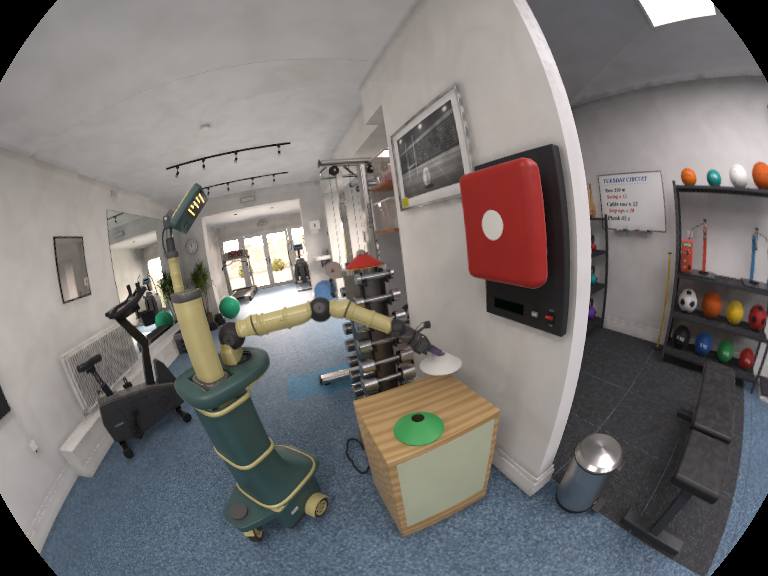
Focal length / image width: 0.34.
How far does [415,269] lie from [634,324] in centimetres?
268.9

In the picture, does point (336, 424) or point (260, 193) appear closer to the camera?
point (336, 424)

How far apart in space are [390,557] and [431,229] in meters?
1.719

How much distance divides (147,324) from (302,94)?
8.010ft

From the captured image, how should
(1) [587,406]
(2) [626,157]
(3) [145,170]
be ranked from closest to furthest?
(1) [587,406] → (2) [626,157] → (3) [145,170]

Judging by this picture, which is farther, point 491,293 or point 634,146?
point 634,146

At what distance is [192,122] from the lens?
1661 millimetres

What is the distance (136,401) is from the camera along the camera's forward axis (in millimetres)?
1365

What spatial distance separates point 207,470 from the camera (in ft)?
3.977

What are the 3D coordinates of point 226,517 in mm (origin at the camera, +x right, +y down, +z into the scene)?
(-721, 1051, 715)

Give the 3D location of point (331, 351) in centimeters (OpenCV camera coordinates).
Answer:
(-64.1, 77.6, 310.2)

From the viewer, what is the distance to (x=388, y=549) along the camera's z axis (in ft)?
2.539

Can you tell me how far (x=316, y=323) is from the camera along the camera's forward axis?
167.16 inches

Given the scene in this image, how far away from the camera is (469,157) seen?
3.262 ft

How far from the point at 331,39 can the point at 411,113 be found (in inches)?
31.77

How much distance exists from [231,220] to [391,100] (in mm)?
7279

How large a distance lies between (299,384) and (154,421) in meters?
1.527

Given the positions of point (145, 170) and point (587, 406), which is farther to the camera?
point (145, 170)

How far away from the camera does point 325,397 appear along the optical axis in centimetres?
214.4

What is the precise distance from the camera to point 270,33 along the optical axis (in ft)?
3.126

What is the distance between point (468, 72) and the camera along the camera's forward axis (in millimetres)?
832

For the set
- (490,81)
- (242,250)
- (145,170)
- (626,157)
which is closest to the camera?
(490,81)

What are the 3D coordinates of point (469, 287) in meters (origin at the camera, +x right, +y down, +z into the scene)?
(0.419, -0.002, 1.241)
